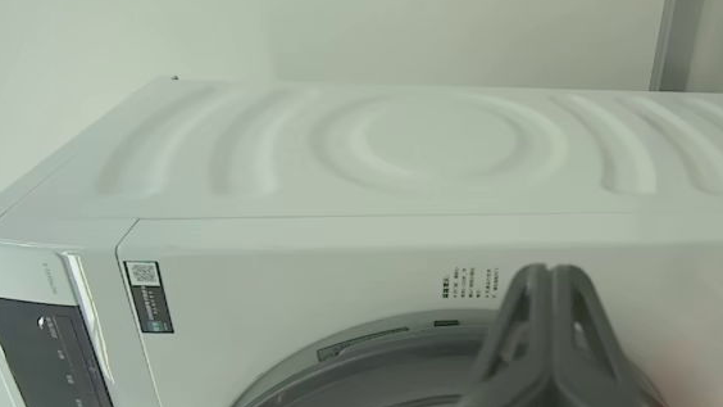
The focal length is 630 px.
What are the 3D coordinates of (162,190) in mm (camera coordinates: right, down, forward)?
(-168, -8, 608)

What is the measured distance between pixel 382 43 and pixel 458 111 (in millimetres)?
297

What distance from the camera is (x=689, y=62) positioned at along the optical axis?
41.47 inches

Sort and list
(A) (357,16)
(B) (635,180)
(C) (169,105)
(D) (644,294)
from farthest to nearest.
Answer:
(A) (357,16), (C) (169,105), (B) (635,180), (D) (644,294)

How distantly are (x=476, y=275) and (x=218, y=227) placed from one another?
206 mm

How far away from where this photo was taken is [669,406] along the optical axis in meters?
0.541

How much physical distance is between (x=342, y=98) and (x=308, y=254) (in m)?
0.373

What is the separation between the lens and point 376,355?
513 millimetres

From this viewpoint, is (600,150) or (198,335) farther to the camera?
(600,150)

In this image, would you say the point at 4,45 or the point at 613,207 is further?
the point at 4,45

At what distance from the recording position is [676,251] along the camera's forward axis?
1.587 feet

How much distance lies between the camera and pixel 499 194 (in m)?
0.579

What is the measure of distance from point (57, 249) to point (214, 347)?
134 mm

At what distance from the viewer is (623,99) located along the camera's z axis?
0.866 meters

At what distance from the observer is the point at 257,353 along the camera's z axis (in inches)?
21.97

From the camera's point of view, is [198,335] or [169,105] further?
[169,105]

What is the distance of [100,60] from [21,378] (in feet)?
2.121

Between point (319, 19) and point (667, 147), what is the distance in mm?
588

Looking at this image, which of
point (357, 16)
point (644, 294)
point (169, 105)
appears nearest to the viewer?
point (644, 294)

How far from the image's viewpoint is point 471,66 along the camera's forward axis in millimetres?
1053

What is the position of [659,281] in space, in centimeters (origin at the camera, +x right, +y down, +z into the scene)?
(24.8, 6.4, 49.3)

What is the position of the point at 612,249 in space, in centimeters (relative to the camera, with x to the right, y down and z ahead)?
(20.1, 3.6, 48.9)

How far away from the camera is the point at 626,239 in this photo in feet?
1.613
